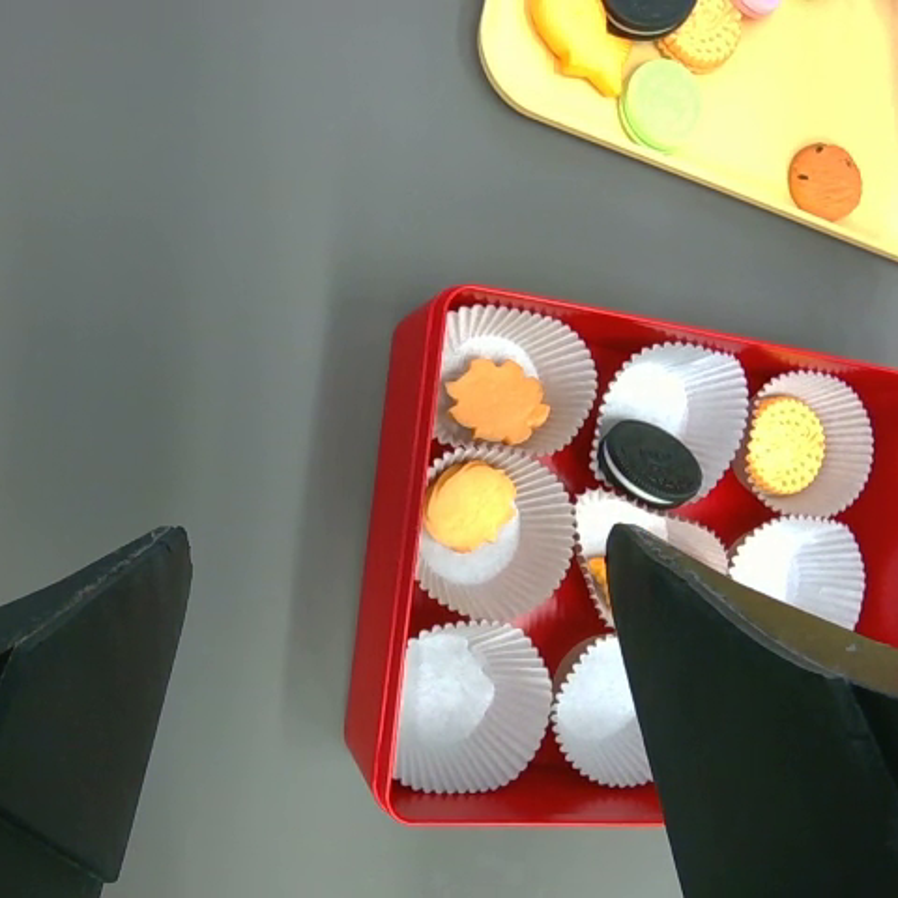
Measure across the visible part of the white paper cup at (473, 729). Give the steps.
Actual size ≈ 7.0 cm
Edge pixels: (468, 791), (482, 623)
Apparent size = sqrt((482 - 468)^2 + (791 - 623)^2) = 169 px
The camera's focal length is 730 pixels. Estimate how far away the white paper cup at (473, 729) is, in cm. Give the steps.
Distance from the camera = focal length * actual size / apparent size = 730 * 7.0 / 169 = 30.2 cm
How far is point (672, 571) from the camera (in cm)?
11.2
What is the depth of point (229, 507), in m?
0.304
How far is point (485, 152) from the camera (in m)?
0.335
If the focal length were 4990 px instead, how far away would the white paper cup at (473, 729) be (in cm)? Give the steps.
Distance from the camera = focal length * actual size / apparent size = 4990 * 7.0 / 169 = 206.7 cm
